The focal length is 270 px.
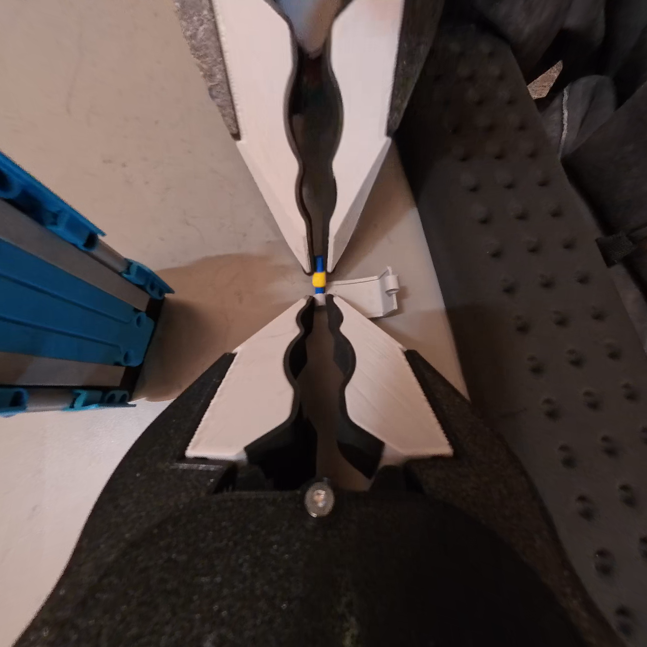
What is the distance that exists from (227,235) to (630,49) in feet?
1.12

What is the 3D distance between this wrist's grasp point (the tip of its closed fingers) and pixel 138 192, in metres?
0.13

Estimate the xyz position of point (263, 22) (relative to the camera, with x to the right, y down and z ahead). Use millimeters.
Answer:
(-20, -102, 92)

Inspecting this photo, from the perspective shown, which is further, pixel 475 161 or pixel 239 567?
pixel 475 161

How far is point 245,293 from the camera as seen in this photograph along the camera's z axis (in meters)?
0.15

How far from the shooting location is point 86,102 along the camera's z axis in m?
0.17

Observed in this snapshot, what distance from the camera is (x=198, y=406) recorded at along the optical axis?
0.244ft

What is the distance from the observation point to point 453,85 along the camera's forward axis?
18.0cm

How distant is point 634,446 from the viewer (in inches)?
5.18

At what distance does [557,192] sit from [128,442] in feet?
0.91

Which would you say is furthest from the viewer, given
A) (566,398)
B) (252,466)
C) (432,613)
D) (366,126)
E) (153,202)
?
(153,202)

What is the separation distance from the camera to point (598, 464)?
0.13 metres

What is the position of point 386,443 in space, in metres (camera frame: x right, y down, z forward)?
(0.015, 0.029, 0.065)

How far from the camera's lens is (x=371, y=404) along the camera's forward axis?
7.5cm

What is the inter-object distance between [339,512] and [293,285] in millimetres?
123

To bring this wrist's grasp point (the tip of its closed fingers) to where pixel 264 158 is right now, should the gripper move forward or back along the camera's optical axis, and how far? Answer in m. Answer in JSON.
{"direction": "back", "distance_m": 0.041}

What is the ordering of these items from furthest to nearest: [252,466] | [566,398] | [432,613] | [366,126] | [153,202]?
[153,202], [566,398], [366,126], [252,466], [432,613]

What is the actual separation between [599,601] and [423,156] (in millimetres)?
236

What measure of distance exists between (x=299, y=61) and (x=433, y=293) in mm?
126

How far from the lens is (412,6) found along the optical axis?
0.300ft

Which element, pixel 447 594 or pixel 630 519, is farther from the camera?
pixel 630 519

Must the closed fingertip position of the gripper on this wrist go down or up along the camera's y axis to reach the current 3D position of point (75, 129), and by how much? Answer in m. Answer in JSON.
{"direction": "up", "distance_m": 0.106}

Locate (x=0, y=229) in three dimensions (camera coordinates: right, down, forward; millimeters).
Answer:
(-72, -21, 60)

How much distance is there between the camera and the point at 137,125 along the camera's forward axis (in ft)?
0.57

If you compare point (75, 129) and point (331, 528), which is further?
point (75, 129)

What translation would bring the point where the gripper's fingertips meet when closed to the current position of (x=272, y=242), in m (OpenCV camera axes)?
(-0.030, -0.034, 0.010)
